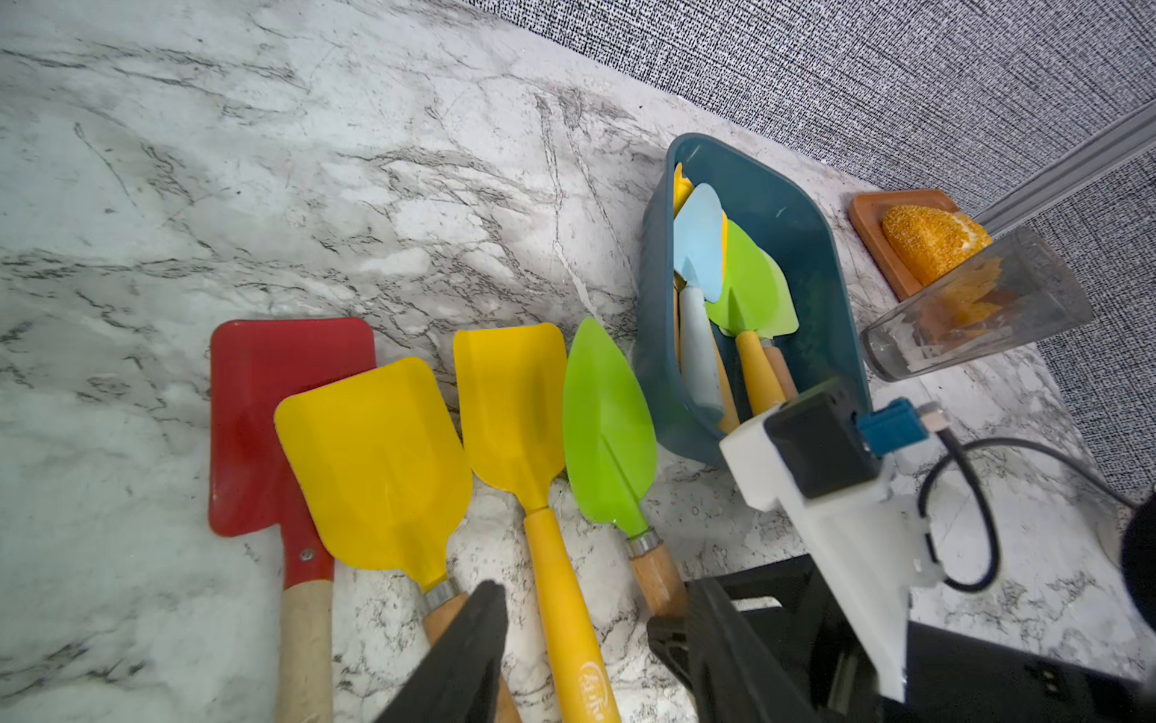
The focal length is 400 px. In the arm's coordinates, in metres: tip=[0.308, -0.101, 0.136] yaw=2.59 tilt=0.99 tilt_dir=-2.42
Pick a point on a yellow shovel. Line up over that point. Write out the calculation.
Yellow shovel: at (371, 445)
Going straight down, the gripper lands at: (486, 589)
Gap right in the image ≈ -0.063 m
Gap up in the image ≈ 0.056 m
Image right, in the arm's axes = (cos(yaw), sin(yaw)) = (cos(2.59), sin(2.59)) = (-0.852, 0.524)
Image up, in the arm's axes = (-sin(yaw), cos(yaw)) = (-0.524, -0.852)
Move = gap right · image right + gap up · image up = -0.063 · (-0.852, 0.524) + 0.056 · (-0.524, -0.852) = (0.024, -0.081) m
Target = tip + move = (0.308, -0.101) + (0.024, -0.081) = (0.332, -0.182) m
Length of the move = √(0.024² + (-0.081)²) = 0.084 m
Lined up to begin with (within 0.02 m)? 0.084 ≥ 0.02, so no
